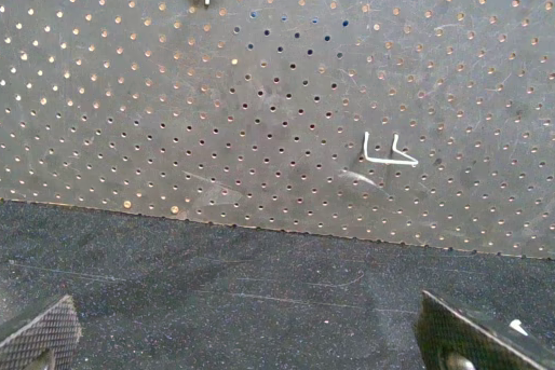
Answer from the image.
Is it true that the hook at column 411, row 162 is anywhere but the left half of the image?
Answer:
yes
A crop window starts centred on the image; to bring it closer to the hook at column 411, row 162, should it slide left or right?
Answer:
right
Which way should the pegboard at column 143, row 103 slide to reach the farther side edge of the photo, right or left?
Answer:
right
